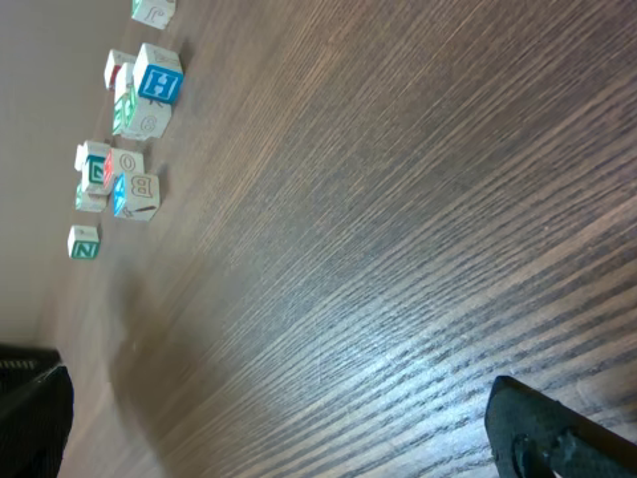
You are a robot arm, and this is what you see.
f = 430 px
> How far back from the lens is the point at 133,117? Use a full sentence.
Relative to the camera, the point at 133,117 sits at a depth of 334 mm.
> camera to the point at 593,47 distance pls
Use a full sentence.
The picture puts the point at 593,47 at a depth of 115 mm.
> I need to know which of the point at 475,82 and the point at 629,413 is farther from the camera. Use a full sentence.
Of the point at 475,82 and the point at 629,413, the one sitting further away is the point at 475,82.
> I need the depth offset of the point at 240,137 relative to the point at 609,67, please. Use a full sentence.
Behind the point at 609,67, at a greater camera distance, sits the point at 240,137, by 141 mm.
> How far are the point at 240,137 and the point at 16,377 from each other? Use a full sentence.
From the point at 240,137 to the point at 16,377 it is 311 mm.
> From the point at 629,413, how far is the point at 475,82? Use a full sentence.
The real-world distance between the point at 629,413 and the point at 475,82 is approximately 97 mm.
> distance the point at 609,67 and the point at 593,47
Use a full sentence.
The Euclidean distance from the point at 609,67 to the point at 593,47 measures 7 mm.
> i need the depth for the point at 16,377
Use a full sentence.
The point at 16,377 appears at a camera distance of 362 mm.
